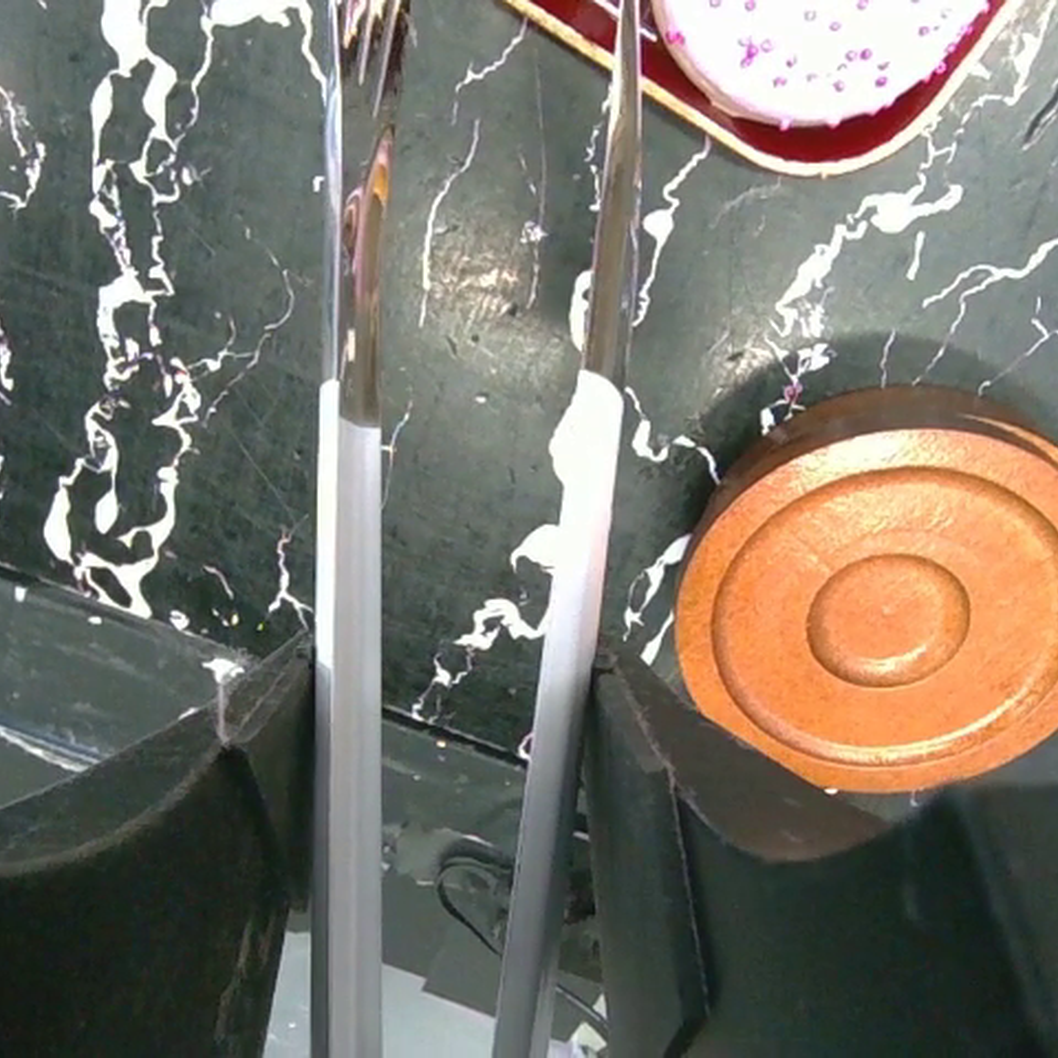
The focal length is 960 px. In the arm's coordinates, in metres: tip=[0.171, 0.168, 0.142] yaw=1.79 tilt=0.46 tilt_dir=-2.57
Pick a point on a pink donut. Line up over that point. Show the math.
Pink donut: pixel (796, 65)
Going straight down, the gripper lands at: (549, 401)
Offset right in the picture ≈ 0.052 m
Offset up in the picture ≈ 0.084 m
Picture right, in the arm's axes = (cos(yaw), sin(yaw)) = (cos(1.79), sin(1.79)) = (-0.217, 0.976)
Picture up, in the arm's axes = (-sin(yaw), cos(yaw)) = (-0.976, -0.217)
Move = offset right · picture right + offset up · picture up = 0.052 · (-0.217, 0.976) + 0.084 · (-0.976, -0.217) = (-0.093, 0.033) m
Target = tip + move = (0.171, 0.168) + (-0.093, 0.033) = (0.078, 0.201) m
Length of the move = √((-0.093)² + 0.033²) = 0.099 m
Already lined up (within 0.02 m)? 0.099 ≥ 0.02, so no
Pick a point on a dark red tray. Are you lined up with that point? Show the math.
Dark red tray: pixel (803, 153)
Going straight down, the gripper lands at: (549, 401)
Offset right in the picture ≈ 0.058 m
Offset up in the picture ≈ 0.066 m
Picture right, in the arm's axes = (cos(yaw), sin(yaw)) = (cos(1.79), sin(1.79)) = (-0.217, 0.976)
Picture up, in the arm's axes = (-sin(yaw), cos(yaw)) = (-0.976, -0.217)
Move = offset right · picture right + offset up · picture up = 0.058 · (-0.217, 0.976) + 0.066 · (-0.976, -0.217) = (-0.077, 0.042) m
Target = tip + move = (0.171, 0.168) + (-0.077, 0.042) = (0.094, 0.210) m
Length of the move = √((-0.077)² + 0.042²) = 0.088 m
Lined up (within 0.02 m)? 0.088 ≥ 0.02, so no
